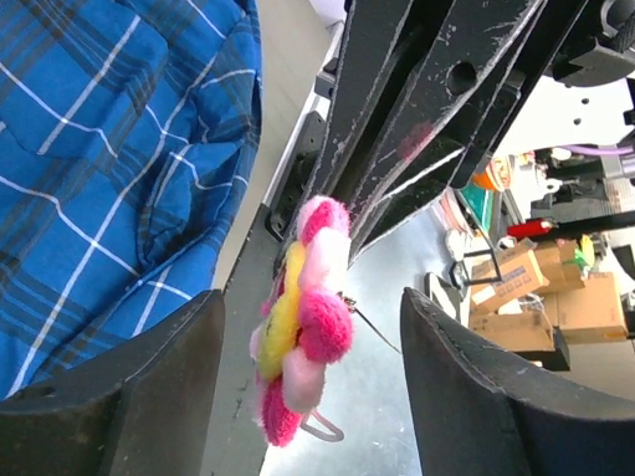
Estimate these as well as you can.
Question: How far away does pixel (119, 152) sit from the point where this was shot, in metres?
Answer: around 0.365 metres

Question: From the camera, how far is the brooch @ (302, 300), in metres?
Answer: around 0.114 metres

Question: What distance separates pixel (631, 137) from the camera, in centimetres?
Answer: around 44.2 centimetres

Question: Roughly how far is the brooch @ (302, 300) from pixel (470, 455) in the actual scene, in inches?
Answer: around 1.9 inches

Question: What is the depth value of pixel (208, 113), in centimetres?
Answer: around 43.3 centimetres

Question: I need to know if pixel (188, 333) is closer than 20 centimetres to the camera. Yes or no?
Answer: yes

